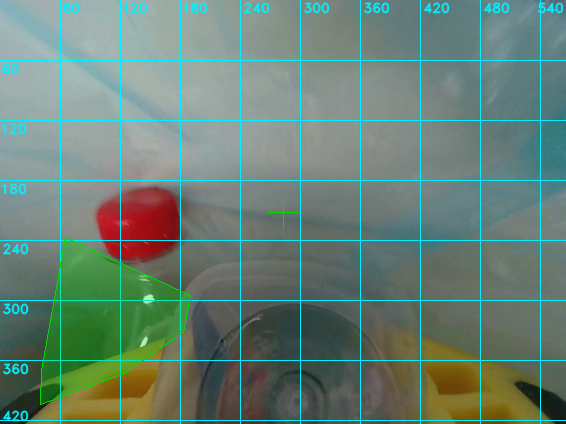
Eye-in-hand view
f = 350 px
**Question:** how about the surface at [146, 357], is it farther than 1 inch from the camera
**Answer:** yes

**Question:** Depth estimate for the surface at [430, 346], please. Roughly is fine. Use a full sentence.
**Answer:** The camera's distance to the surface at [430, 346] comes out to 3 inches.

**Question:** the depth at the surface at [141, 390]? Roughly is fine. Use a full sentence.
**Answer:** The depth of the surface at [141, 390] is 3 inches.

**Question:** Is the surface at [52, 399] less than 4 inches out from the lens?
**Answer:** yes

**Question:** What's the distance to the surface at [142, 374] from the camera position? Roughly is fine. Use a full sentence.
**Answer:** The surface at [142, 374] appears at a camera distance of 3 inches.

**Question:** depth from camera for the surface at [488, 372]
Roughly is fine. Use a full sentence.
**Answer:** The estimated depth of the surface at [488, 372] from the camera is 3 inches.

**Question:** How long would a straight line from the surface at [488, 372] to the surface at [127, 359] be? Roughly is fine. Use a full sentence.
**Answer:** From the surface at [488, 372] to the surface at [127, 359] it is 3 inches.

